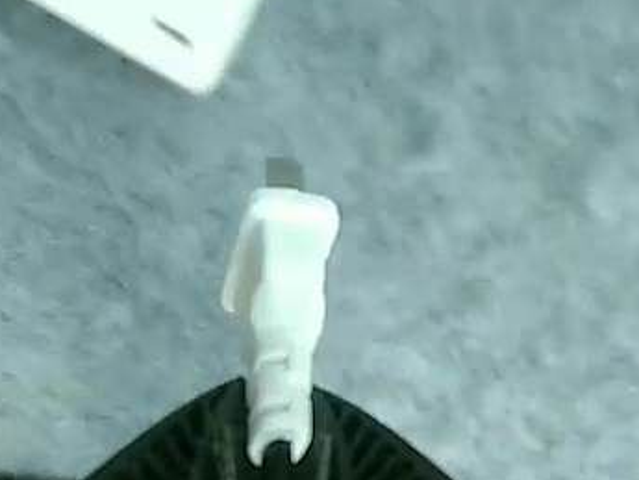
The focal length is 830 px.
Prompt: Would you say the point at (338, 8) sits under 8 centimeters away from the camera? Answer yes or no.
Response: No.

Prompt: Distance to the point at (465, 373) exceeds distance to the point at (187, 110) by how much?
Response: Estimated 3.2 centimeters.

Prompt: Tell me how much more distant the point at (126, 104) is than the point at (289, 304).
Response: That's about 4.8 centimeters.

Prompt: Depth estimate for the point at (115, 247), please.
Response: Depth: 18.6 centimeters.

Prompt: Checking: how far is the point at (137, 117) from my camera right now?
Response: Roughly 16.5 centimeters.

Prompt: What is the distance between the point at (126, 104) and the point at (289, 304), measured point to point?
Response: Around 6.8 centimeters.

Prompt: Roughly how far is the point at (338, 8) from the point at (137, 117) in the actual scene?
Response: My estimate is 4.6 centimeters.

